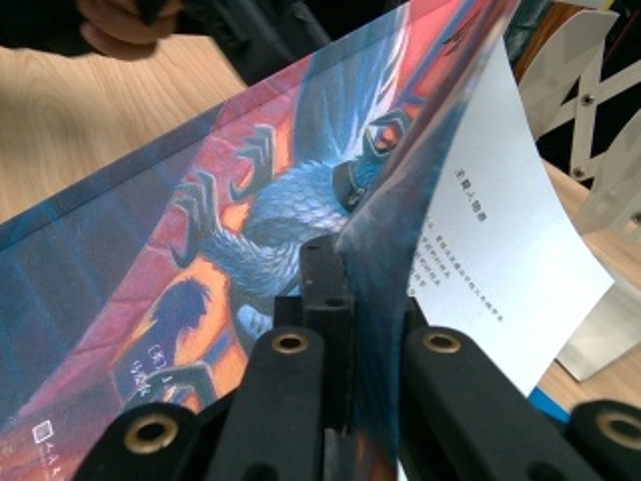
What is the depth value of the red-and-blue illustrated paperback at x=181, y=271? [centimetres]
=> 16.5
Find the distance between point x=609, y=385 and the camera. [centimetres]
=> 26.3
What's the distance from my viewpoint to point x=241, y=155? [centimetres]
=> 16.4
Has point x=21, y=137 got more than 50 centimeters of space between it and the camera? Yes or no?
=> no
